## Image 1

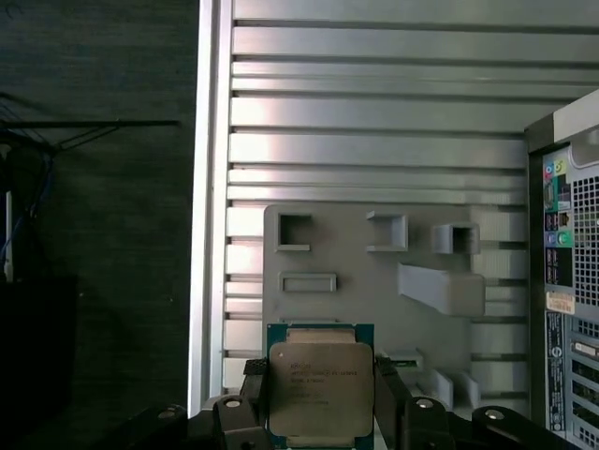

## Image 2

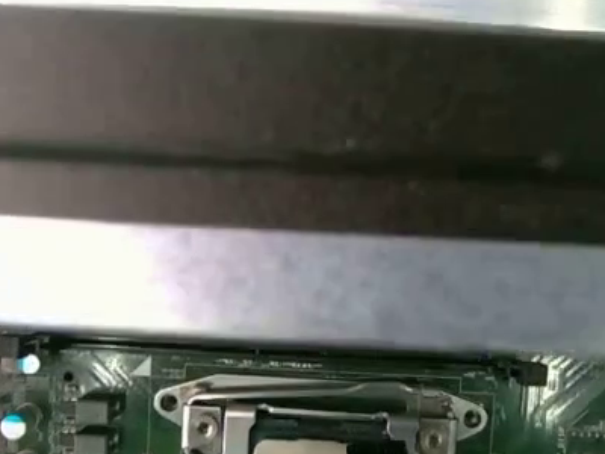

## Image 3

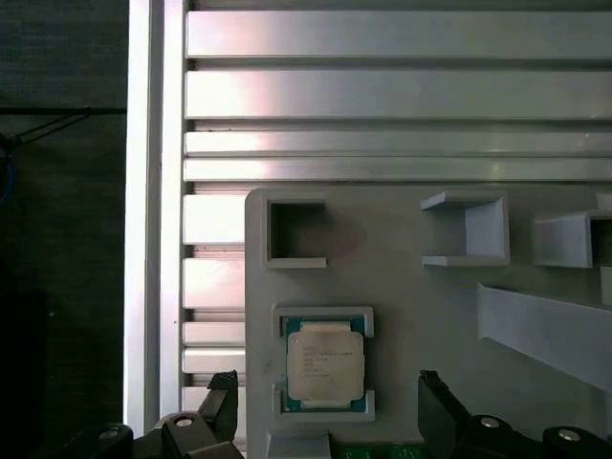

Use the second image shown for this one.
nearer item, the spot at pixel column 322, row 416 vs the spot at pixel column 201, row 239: spot at pixel column 201, row 239
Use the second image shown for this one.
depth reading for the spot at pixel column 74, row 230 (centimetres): 11.2
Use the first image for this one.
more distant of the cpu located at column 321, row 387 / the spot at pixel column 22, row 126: spot at pixel column 22, row 126
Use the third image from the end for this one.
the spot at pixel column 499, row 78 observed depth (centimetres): 40.4
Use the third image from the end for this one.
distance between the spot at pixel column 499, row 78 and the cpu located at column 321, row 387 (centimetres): 40.2
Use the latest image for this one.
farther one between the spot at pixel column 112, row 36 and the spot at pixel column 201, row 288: spot at pixel column 112, row 36
